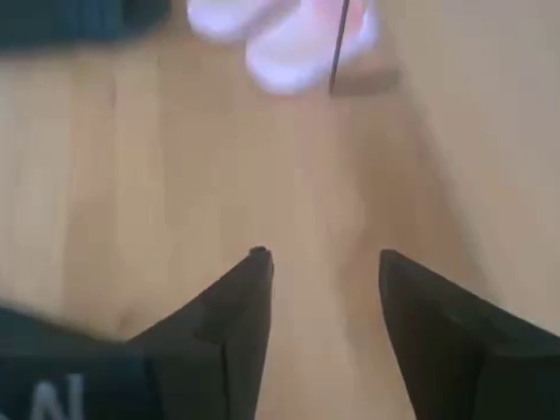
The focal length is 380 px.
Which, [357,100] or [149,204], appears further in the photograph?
[357,100]

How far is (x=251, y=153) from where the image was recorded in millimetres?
386

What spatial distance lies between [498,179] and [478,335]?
1.192 feet

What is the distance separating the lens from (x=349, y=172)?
1.232 ft

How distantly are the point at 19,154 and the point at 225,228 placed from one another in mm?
228

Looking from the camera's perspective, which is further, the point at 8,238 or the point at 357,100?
the point at 357,100

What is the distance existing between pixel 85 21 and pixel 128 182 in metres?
0.20

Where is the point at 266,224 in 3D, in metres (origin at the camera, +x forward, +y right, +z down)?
(0.354, -0.012, 0.013)

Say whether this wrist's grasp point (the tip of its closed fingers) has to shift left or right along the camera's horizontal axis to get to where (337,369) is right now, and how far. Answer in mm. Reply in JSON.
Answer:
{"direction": "right", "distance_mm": 32}

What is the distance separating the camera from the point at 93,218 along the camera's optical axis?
1.176 ft

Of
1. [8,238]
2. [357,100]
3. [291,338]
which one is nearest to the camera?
[291,338]

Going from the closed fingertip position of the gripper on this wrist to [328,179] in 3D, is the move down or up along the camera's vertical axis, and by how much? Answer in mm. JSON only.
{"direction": "up", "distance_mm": 49}

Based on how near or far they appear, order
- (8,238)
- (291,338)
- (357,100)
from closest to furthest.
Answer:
(291,338)
(8,238)
(357,100)

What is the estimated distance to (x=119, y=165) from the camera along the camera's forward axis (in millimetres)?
382

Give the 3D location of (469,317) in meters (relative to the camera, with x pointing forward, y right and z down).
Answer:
(0.066, 0.034, 0.019)

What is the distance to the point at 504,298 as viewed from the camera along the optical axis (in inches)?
12.63

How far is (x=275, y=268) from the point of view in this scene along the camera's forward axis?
337 mm

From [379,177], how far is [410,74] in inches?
5.64

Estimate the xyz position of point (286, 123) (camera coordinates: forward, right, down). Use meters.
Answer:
(0.400, 0.007, -0.091)

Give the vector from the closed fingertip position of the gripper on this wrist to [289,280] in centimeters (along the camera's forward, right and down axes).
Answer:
(22.4, -0.5, 4.3)

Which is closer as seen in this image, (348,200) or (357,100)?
(348,200)

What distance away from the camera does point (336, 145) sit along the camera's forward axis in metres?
0.39

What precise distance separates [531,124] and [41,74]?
542 millimetres

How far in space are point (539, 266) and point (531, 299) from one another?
0.107ft

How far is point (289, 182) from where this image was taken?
0.37 metres

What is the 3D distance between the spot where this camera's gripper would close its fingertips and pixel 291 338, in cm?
22.1

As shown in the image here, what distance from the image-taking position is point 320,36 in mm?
418
